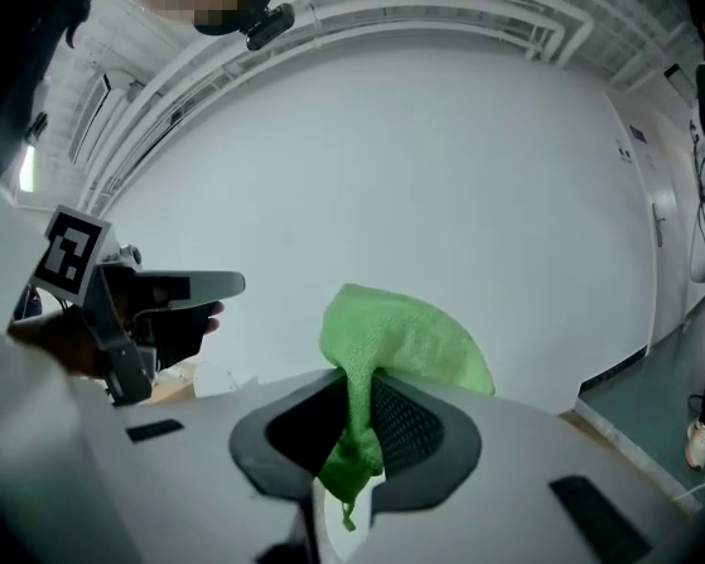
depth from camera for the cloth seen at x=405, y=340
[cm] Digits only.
10.6

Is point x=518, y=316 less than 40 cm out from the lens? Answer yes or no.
no

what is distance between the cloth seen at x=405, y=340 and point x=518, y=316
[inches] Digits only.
35.3

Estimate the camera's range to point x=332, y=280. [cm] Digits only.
83.5

